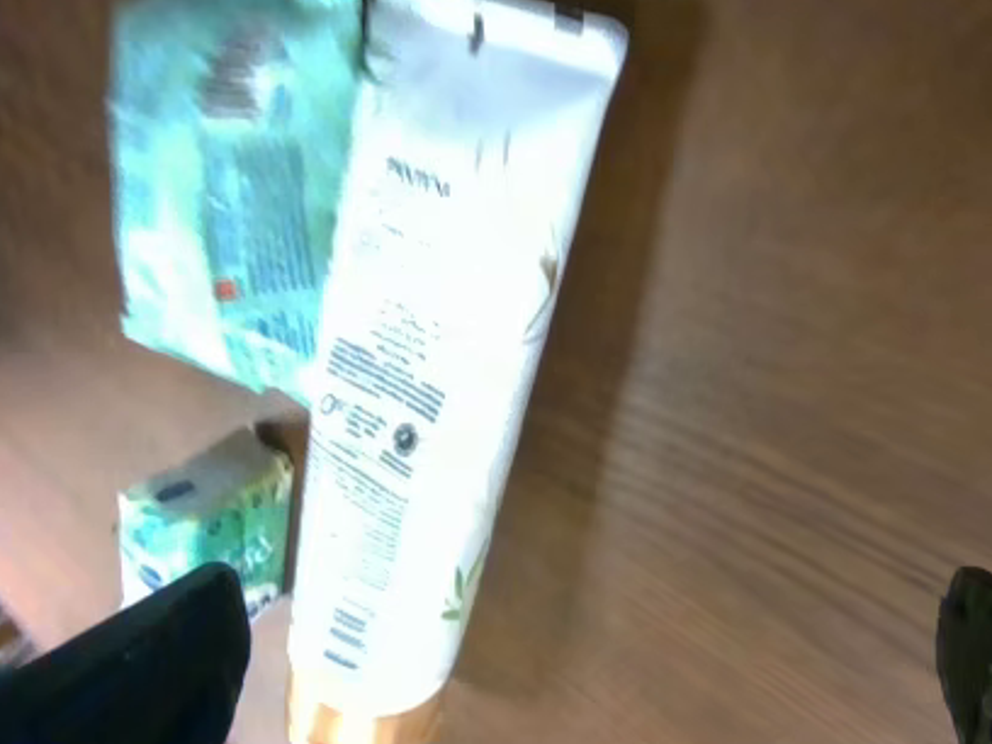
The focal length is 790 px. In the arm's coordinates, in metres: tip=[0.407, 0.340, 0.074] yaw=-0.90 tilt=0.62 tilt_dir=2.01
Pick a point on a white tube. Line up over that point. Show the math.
White tube: at (485, 93)
Spot straight below the gripper: (825, 393)
Error right in the picture ≈ -0.069 m
Error up in the picture ≈ 0.058 m
Picture right, in the arm's axes = (cos(yaw), sin(yaw)) = (cos(-0.90), sin(-0.90)) = (0.622, -0.783)
Picture up, in the arm's axes = (-sin(yaw), cos(yaw)) = (0.783, 0.622)
Move = error right · picture right + error up · picture up = -0.069 · (0.622, -0.783) + 0.058 · (0.783, 0.622) = (0.002, 0.090) m
Goal = tip + move = (0.407, 0.340) + (0.002, 0.090) = (0.409, 0.430) m
Length of the move = √(0.002² + 0.090²) = 0.090 m
Lined up to begin with (within 0.02 m)? 0.090 ≥ 0.02, so no
